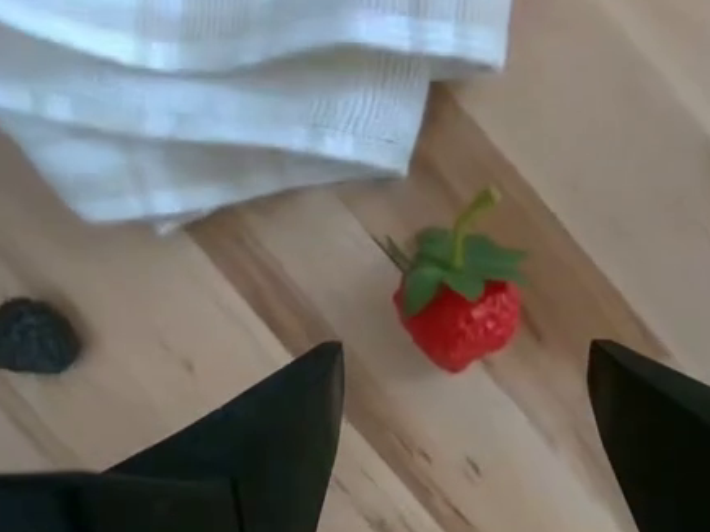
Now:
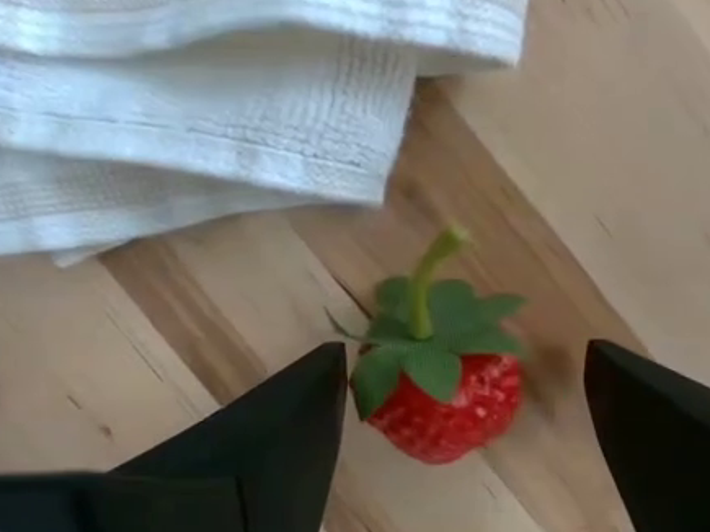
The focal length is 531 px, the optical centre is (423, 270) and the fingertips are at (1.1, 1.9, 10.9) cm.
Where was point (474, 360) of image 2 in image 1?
[492, 286]
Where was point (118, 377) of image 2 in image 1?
[199, 323]
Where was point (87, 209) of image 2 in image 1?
[190, 184]
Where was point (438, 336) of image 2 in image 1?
[465, 268]
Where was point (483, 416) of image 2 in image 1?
[493, 329]
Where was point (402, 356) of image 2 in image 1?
[440, 277]
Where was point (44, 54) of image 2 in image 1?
[168, 72]
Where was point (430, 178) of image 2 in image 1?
[441, 156]
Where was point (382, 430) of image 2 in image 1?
[415, 336]
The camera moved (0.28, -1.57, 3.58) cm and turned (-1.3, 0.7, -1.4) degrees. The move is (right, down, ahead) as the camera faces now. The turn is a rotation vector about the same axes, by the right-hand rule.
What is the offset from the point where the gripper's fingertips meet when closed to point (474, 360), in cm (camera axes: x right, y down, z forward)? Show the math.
In image 1: (492, 286)
Lens distortion: small
With the camera's turn undone = (492, 286) rotated by (1.3, -0.7, 1.4) degrees = (485, 276)
Shift in y = 276 - 360 = -84 px
Pixels from centre = 276 - 270 = 6 px
Depth = (focal length * move down - pixels from centre * move ahead) / shift = (531 * (-1.57) - 6 * 3.58) / (-84) = (-833.67 - 21.48) / (-84) = -855.15 / (-84) = 10.2 cm
Right of the camera = (x - centre x) * depth / focal length = (474 - 423) * 10.2 / 531 = 1.0 cm
Down from the camera = (y - centre y) * depth / focal length = (360 - 270) * 10.2 / 531 = 1.7 cm
Offset = (right, down, depth) - fingertips = (1.0, 1.7, 10.2) - (1.1, 1.9, 10.9) = (-0.1, -0.2, -0.7) cm
If I closed now, would that point be between the fingertips? yes
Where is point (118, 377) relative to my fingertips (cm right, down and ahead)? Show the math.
In image 1: (199, 323)
Lens distortion: small
With the camera's turn undone = (199, 323) rotated by (1.3, -0.7, 1.4) degrees = (191, 306)
Shift in x = 191 - 118 = 73 px
Pixels from centre = 191 - 423 = -232 px
Depth = (focal length * move right - pixels from centre * move ahead) / shift = (531 * 0.28 - (-232) * 3.58) / 73 = (148.68 - (-830.56)) / 73 = 979.24 / 73 = 13.4 cm
Right of the camera = (x - centre x) * depth / focal length = (118 - 423) * 13.4 / 531 = -7.7 cm
Down from the camera = (y - centre y) * depth / focal length = (377 - 270) * 13.4 / 531 = 2.7 cm
Offset = (right, down, depth) - fingertips = (-7.7, 2.7, 13.4) - (1.1, 1.9, 10.9) = (-8.8, 0.8, 2.5) cm
If I closed now, would that point be between the fingertips? no
